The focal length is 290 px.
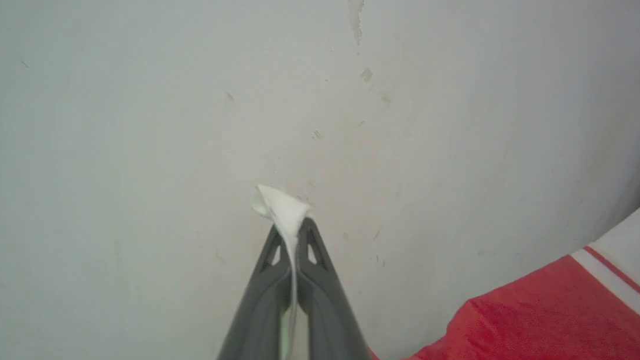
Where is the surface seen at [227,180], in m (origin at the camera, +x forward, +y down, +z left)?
(0.369, 0.000, 0.120)

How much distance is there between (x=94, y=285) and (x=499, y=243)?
70.3cm

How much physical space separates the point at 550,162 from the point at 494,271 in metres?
0.248

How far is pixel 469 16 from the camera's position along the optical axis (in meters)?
0.406

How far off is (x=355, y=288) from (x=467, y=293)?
0.925 ft

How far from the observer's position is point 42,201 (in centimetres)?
30.4

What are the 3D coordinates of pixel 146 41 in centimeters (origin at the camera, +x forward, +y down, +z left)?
(29.0, -14.5, 18.0)

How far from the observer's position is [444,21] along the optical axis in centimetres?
39.6

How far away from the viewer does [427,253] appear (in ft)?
1.765

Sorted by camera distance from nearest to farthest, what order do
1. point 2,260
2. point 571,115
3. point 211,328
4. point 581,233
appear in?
point 2,260 < point 211,328 < point 571,115 < point 581,233

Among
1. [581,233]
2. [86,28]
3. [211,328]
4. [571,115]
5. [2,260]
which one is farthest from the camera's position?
[581,233]

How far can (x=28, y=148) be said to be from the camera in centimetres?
28.3

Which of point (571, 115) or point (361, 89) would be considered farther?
point (571, 115)

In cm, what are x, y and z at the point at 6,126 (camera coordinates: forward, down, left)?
(26.9, -5.6, 32.2)

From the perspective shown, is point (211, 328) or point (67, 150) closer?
point (67, 150)

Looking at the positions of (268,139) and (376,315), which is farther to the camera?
(376,315)

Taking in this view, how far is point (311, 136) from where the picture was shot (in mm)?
389

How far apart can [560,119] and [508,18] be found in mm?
234

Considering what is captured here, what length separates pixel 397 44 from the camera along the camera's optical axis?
39.0 cm

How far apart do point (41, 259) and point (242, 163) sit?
27.1 centimetres

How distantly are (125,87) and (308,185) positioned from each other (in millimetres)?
247

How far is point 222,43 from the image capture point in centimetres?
31.5

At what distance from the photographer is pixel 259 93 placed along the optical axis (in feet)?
1.144
